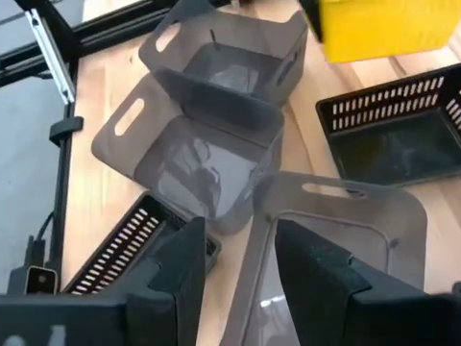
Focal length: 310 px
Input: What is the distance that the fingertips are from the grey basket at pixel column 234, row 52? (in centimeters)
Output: Around 44 centimetres.
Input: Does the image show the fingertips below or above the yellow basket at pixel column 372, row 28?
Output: Below.
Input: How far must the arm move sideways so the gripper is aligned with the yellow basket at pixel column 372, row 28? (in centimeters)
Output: Right by 11 centimetres.
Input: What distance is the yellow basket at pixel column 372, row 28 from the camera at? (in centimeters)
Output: Around 24 centimetres.
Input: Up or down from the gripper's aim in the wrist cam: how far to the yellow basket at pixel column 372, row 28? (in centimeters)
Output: Up by 8 centimetres.
